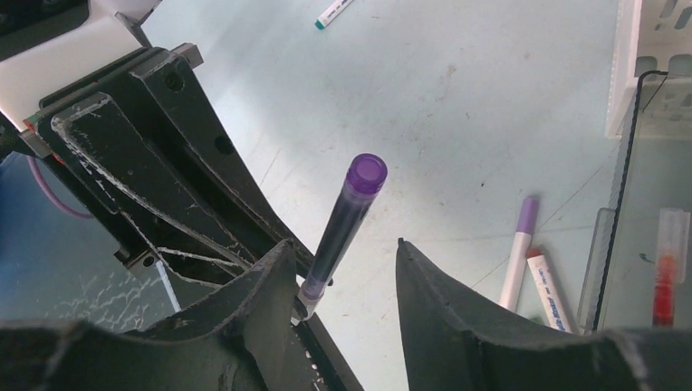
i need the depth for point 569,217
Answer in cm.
31.7 cm.
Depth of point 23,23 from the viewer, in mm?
136 mm.
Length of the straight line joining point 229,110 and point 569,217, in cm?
42.0 cm.
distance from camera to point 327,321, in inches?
15.3 in.
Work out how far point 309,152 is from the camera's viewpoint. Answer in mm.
451 mm.
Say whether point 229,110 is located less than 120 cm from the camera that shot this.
Yes.
